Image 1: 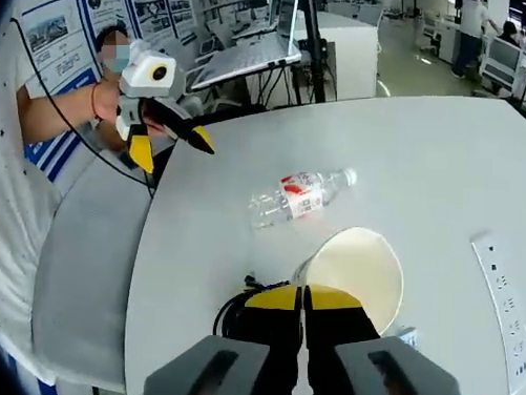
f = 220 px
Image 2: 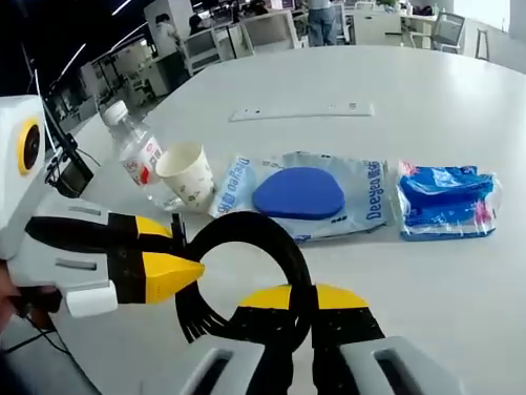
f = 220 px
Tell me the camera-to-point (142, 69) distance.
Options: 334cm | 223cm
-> 334cm
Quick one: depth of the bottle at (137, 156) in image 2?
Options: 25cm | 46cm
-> 25cm
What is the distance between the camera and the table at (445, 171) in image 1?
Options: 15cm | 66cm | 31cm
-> 31cm
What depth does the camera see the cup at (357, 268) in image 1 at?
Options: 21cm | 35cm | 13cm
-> 13cm
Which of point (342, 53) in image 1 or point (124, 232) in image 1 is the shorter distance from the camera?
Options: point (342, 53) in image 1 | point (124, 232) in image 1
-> point (124, 232) in image 1
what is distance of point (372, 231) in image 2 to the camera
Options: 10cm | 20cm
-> 20cm
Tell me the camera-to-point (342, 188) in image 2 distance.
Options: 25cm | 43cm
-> 25cm
